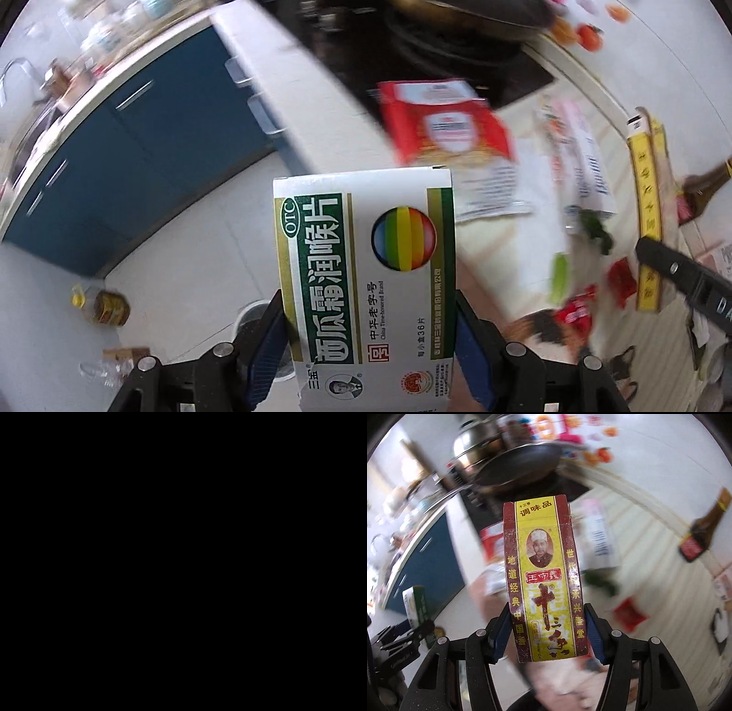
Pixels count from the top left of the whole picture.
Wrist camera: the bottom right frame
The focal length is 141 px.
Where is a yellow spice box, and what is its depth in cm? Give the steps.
Location: (545, 578)
Opposite edges: (507, 583), (579, 574)
Size in the image = sqrt((579 - 507)^2 + (583 - 574)^2) = 73 px
Actual size: about 5.3 cm
Distance from the camera = focal length * actual size / size in the image = 141 * 5.3 / 73 = 10.2 cm
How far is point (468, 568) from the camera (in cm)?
36.2
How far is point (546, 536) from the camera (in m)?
0.102
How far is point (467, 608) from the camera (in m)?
1.190
